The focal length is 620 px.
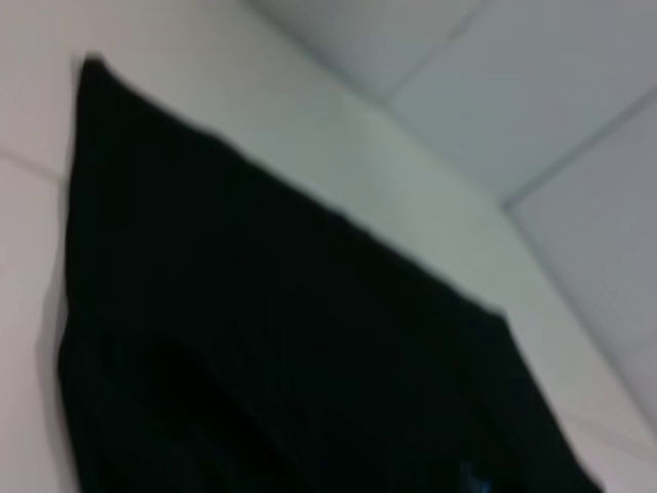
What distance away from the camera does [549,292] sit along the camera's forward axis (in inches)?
40.70

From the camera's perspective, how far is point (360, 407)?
39.0 centimetres

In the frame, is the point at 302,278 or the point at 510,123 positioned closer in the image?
the point at 302,278

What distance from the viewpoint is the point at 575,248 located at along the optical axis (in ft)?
3.481

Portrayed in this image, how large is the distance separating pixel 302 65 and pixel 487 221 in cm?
43.6

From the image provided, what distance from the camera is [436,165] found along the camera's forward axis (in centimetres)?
104.9

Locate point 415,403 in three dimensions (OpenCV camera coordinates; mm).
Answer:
(67, 109, 447)

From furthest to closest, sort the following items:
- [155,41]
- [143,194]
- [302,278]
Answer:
[155,41] → [302,278] → [143,194]

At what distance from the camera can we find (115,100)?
16.39 inches

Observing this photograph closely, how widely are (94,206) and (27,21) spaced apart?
16.6cm

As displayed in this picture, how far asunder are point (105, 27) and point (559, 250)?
0.844 meters

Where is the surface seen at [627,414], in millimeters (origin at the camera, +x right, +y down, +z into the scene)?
(433, 233, 895)

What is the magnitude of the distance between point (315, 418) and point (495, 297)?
0.519 metres

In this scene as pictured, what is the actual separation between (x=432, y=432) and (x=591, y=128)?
2.594 ft

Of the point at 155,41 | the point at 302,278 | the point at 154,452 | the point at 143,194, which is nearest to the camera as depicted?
the point at 154,452

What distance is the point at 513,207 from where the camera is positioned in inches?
45.01

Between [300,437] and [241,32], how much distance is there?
0.580 m

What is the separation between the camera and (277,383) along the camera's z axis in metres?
0.342

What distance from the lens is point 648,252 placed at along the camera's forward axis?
3.194 ft

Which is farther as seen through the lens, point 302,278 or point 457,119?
point 457,119

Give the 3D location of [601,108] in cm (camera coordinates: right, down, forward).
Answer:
(45.5, -23.2, 103.0)

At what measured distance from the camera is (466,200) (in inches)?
42.71
